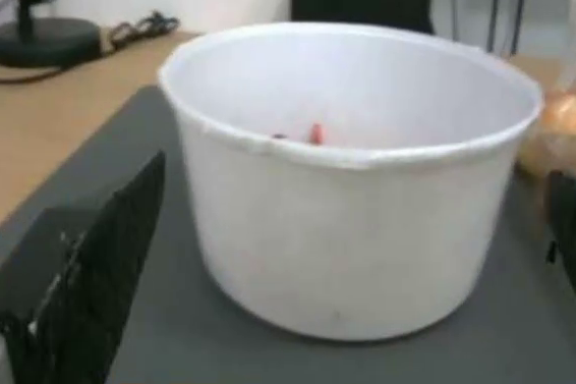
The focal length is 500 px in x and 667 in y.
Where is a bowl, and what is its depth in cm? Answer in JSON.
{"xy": [351, 184], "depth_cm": 21.7}
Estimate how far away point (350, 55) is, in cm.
41.4
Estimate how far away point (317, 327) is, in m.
0.26
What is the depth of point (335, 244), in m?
0.23
